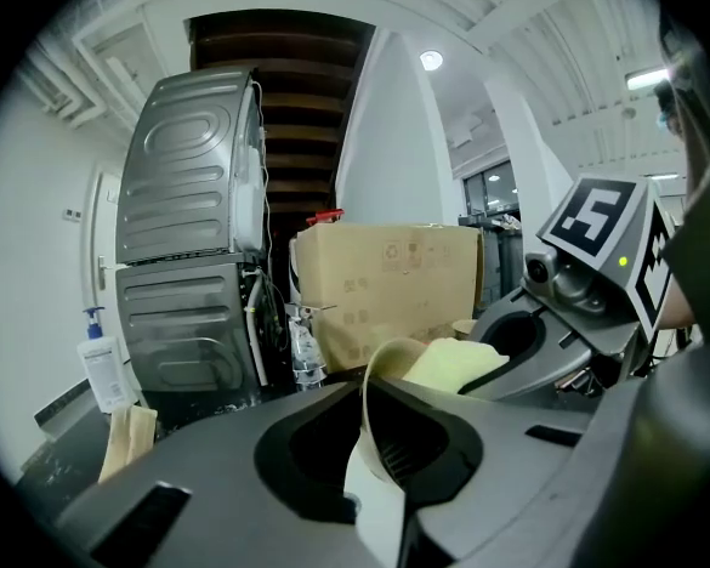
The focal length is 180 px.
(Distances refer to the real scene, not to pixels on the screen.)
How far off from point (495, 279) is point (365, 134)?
4.915ft

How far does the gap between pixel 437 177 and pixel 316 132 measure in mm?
1263

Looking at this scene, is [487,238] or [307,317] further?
[487,238]

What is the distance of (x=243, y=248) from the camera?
1.969 feet

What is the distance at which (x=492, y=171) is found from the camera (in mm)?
4058

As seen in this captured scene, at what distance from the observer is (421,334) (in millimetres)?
485

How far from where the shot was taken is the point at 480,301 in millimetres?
573

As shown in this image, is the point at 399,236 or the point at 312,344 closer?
the point at 312,344

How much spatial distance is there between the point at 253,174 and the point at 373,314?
0.737 meters

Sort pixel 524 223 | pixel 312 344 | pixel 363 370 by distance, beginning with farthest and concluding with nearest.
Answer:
1. pixel 524 223
2. pixel 363 370
3. pixel 312 344

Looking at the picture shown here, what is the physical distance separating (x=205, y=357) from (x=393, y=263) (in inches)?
26.11

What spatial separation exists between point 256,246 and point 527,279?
77.8 cm

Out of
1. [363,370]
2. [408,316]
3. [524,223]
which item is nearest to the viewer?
[363,370]

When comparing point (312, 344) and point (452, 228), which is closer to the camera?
point (312, 344)

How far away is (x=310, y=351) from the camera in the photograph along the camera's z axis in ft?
0.805

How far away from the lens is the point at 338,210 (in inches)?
25.33

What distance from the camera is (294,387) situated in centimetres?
32.2

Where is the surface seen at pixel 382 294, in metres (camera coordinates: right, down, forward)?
(0.064, 0.024, 0.420)

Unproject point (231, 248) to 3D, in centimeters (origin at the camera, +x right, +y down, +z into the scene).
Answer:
(-39.8, -11.5, 52.5)

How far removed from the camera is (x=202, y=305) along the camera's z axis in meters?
0.486

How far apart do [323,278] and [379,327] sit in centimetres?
17.7

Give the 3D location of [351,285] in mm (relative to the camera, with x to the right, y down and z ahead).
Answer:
(-8, 4, 391)

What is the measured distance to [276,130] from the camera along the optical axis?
1205 mm
